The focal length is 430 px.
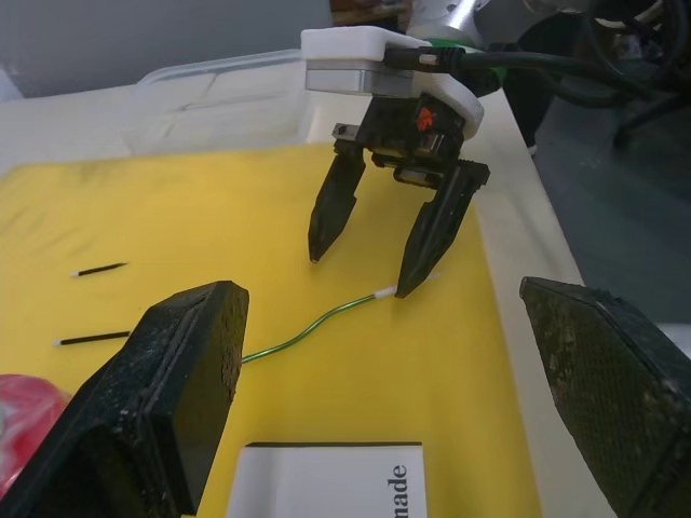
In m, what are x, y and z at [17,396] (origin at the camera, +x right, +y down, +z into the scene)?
(-0.126, 0.056, 0.165)

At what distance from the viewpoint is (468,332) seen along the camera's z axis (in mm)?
231

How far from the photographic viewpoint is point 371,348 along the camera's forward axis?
0.23 metres

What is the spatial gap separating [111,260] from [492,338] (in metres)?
0.28

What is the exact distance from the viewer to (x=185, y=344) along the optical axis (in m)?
0.07

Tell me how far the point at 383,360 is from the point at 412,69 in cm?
14.2

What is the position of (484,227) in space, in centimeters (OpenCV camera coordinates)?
(10.0, -1.9, 29.6)

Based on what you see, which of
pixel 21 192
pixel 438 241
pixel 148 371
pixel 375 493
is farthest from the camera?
pixel 21 192

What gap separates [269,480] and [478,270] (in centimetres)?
16.7

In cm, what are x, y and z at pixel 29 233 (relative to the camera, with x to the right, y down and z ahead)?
(-27.2, -1.8, 37.0)

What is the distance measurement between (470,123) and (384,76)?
0.06 metres

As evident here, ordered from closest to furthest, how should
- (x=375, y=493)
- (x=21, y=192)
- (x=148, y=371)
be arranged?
(x=148, y=371), (x=375, y=493), (x=21, y=192)

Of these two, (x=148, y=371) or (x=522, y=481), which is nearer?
(x=148, y=371)

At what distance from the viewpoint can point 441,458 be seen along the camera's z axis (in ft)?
0.61

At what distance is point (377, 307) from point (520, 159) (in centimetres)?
19.4

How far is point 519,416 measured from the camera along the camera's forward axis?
0.20 meters

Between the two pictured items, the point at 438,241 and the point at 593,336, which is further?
the point at 438,241

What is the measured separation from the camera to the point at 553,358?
8.5 cm

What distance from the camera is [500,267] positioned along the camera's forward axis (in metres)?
0.27

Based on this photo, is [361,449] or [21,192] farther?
[21,192]

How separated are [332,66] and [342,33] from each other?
14mm

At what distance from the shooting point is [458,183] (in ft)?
0.71

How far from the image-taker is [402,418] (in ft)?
0.66
